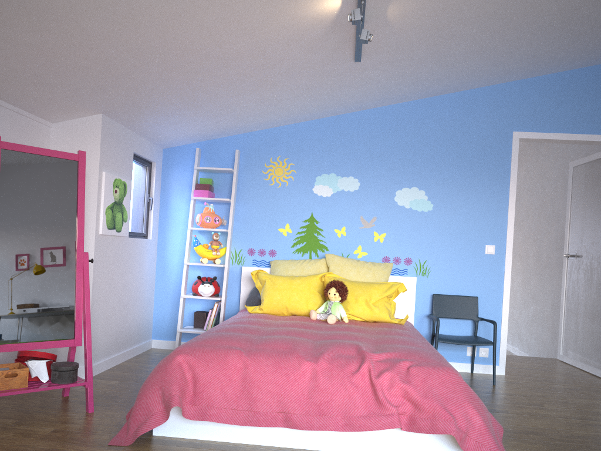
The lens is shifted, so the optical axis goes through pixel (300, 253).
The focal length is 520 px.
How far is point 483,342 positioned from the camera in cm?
418

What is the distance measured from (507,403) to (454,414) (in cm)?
148

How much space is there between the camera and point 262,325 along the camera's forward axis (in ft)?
11.5

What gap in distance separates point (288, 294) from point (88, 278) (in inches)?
59.6

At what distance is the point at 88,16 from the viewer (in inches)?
92.1

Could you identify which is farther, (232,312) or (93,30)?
(232,312)

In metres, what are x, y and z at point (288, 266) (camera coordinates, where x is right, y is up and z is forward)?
(-0.10, -0.10, 4.44)

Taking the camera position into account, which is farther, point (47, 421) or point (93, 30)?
point (47, 421)

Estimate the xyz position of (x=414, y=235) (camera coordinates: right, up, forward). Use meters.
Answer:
(1.01, 0.17, 4.61)

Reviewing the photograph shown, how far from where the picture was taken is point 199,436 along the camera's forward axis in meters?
2.60

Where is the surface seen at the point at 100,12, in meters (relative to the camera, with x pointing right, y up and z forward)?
(-0.89, 1.08, 2.32)

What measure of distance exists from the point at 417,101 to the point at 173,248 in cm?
258

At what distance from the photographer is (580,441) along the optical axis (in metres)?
2.92

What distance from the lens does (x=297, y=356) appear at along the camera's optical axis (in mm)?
2660

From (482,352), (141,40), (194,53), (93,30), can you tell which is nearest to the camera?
(93,30)

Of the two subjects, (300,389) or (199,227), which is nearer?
(300,389)

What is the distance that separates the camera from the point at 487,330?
4559 millimetres

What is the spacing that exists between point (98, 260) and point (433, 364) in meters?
2.40

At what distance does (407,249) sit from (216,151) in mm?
1947

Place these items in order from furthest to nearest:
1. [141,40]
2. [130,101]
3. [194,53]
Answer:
[130,101] > [194,53] > [141,40]

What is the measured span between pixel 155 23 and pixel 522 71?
123 inches

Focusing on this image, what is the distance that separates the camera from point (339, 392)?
8.19 feet

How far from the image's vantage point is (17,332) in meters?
2.78
